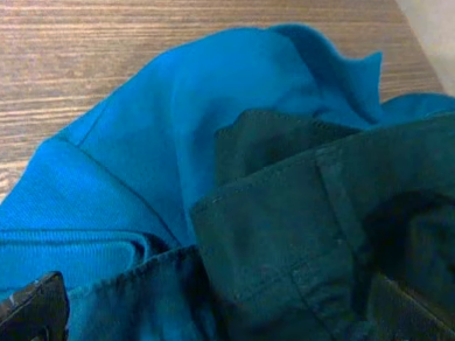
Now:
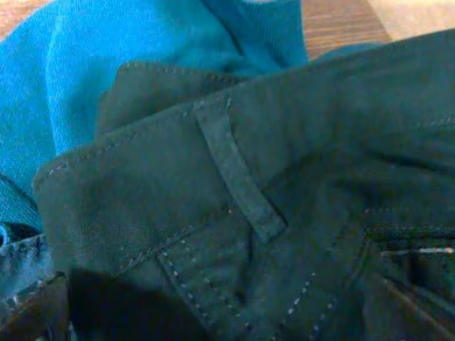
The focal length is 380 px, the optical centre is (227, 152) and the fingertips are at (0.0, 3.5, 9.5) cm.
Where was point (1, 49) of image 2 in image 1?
[134, 85]
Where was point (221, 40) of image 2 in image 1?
[312, 86]
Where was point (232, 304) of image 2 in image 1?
[350, 314]
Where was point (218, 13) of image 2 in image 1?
[309, 62]
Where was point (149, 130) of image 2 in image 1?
[283, 171]
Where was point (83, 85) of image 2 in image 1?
[202, 119]
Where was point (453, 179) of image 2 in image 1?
out of view
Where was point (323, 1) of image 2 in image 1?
[385, 49]
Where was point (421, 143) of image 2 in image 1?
out of view
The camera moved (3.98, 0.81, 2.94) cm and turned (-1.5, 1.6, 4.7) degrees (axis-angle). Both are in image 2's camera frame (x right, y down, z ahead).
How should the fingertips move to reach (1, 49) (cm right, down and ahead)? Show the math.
In image 1: (134, 85)
Lens distortion: small
Corrected for the turn = (134, 85) rotated by (1.5, -1.6, -4.7) degrees = (117, 83)
Shift in x = 117 − 1 = 116 px
Pixels from centre = 117 − 227 = -110 px
Depth = (focal length × move right − pixels from centre × move ahead) / shift = (380 × 3.98 − (-110) × 2.94) / 116 = (1512.4 − (-323.4)) / 116 = 1835.8 / 116 = 15.8 cm
Right of the camera = (x − centre x) × depth / focal length = (1 − 227) × 15.8 / 380 = -9.4 cm
Down from the camera = (y − centre y) × depth / focal length = (49 − 152) × 15.8 / 380 = -4.3 cm
From the fingertips = (right, down, depth) − fingertips = (-9.4, -4.3, 15.8) − (0.0, 3.5, 9.5) = (-9.4, -7.8, 6.3) cm
If I closed now, would that point be between the fingertips? no
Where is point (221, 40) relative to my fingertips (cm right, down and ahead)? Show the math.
In image 1: (312, 86)
Lens distortion: small
Corrected for the turn = (312, 86) rotated by (1.5, -1.6, -4.7) degrees = (295, 70)
Shift in x = 295 − 221 = 74 px
Pixels from centre = 295 − 227 = 68 px
Depth = (focal length × move right − pixels from centre × move ahead) / shift = (380 × 3.98 − 68 × 2.94) / 74 = (1512.4 − 199.92) / 74 = 1312.48 / 74 = 17.7 cm
Right of the camera = (x − centre x) × depth / focal length = (221 − 227) × 17.7 / 380 = -0.3 cm
Down from the camera = (y − centre y) × depth / focal length = (40 − 152) × 17.7 / 380 = -5.2 cm
From the fingertips = (right, down, depth) − fingertips = (-0.3, -5.2, 17.7) − (0.0, 3.5, 9.5) = (-0.3, -8.7, 8.2) cm
If I closed now, would that point be between the fingertips? no
